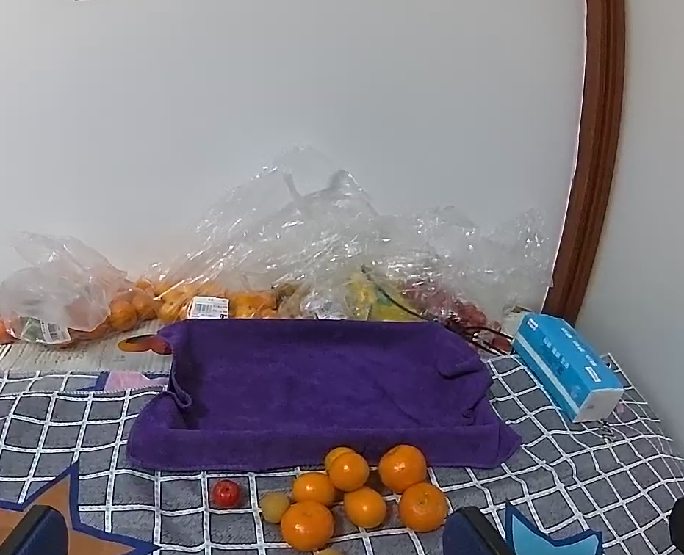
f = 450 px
A straight line from the purple towel tray at <309, 393> to the tissue pack at <566, 374> would be 12.7 inches long.
Between the spot at <440, 473> and the small red fruit at <226, 493>, the distance is 8.0 inches.
Measured from the camera, the purple towel tray at <309, 393> is 18.8 inches away.
In this image, the depth of the tissue pack at <566, 374> is roughly 20.1 inches.
The distance between the lens and the spot at <375, 236> is 24.2 inches.
The spot at <440, 473> has a depth from the camera of 15.7 inches.
